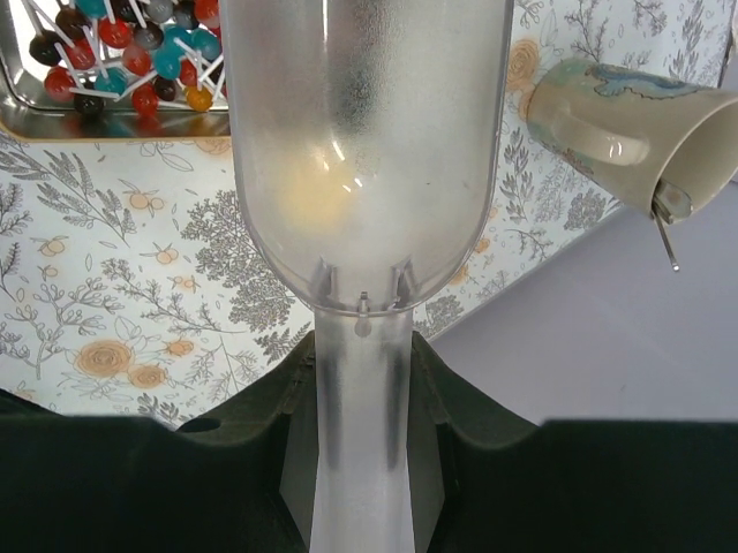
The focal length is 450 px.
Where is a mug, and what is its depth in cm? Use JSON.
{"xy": [623, 115], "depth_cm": 30.6}
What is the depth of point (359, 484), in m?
0.121
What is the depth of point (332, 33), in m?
0.080
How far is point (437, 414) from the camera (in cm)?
8.0
